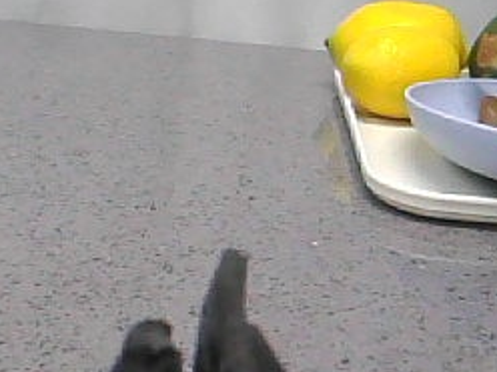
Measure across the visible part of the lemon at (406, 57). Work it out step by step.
True span ~ 6.3 cm
Endpoints: (355, 101), (434, 33)
Apparent span = sqrt((434 - 355)**2 + (101 - 33)**2) = 104 px
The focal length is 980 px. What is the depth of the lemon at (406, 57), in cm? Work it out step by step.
Distance = focal length * true span / apparent span = 980 * 6.3 / 104 = 59.4 cm
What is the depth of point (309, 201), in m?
0.466
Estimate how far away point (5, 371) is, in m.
0.306
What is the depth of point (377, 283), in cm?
38.6
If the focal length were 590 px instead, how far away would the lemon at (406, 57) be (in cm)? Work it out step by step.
Distance = focal length * true span / apparent span = 590 * 6.3 / 104 = 35.7 cm
